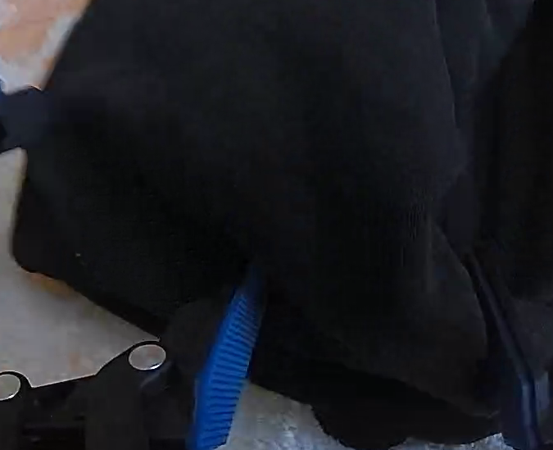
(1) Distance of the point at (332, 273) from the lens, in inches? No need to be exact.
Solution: around 4 in
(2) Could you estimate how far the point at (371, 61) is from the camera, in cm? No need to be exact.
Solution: around 9 cm
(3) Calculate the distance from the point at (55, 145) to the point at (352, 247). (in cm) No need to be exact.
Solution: around 10 cm
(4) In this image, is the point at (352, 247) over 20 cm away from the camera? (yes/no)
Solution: no
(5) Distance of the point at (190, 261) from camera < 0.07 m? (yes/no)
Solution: no
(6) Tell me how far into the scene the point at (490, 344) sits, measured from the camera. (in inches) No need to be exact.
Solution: around 3 in
